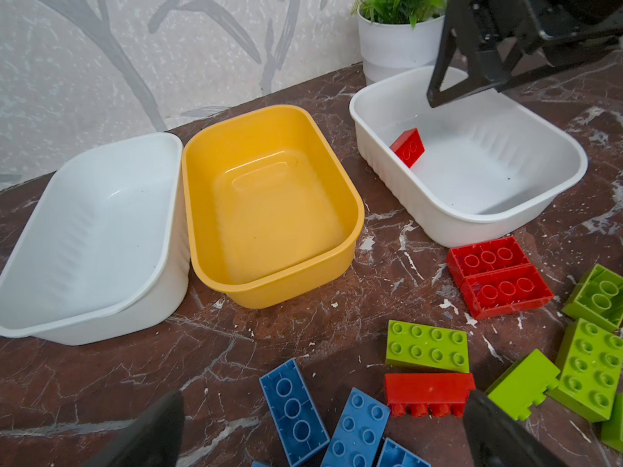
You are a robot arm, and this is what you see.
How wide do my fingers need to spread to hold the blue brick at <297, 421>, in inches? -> My estimate is 1.3 inches.
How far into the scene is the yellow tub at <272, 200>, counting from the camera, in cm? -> The camera is 36.6 centimeters from the yellow tub at <272, 200>.
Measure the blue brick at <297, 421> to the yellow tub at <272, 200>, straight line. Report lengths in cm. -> Approximately 24.0 centimeters.
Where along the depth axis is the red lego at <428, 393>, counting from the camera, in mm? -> Estimated at 204 millimeters.
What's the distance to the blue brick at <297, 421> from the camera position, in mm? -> 218 millimeters.
